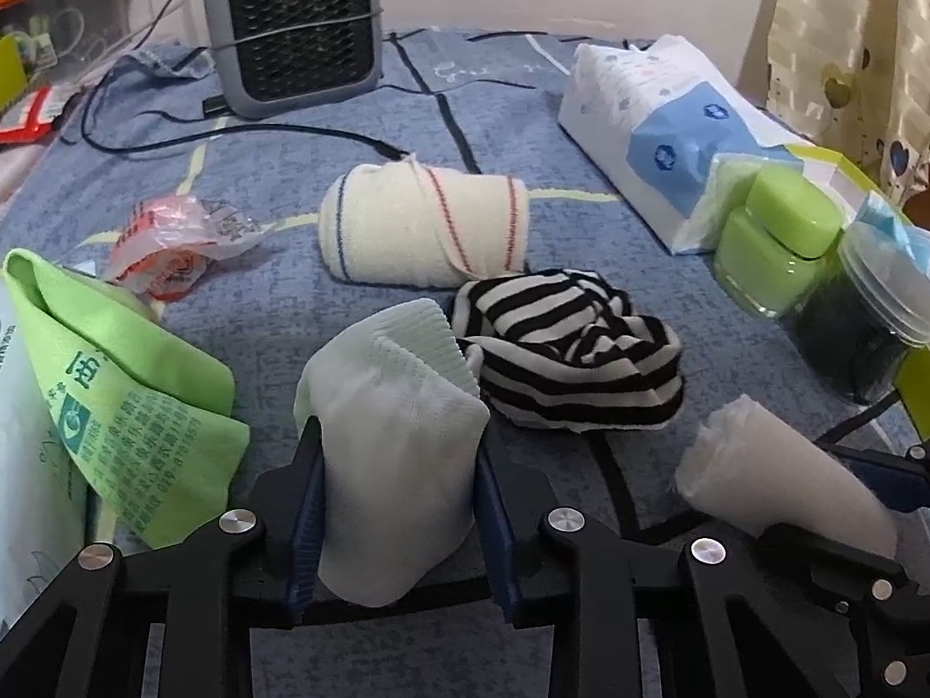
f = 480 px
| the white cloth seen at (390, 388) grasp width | 3.4 cm |
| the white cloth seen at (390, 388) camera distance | 10.0 cm |
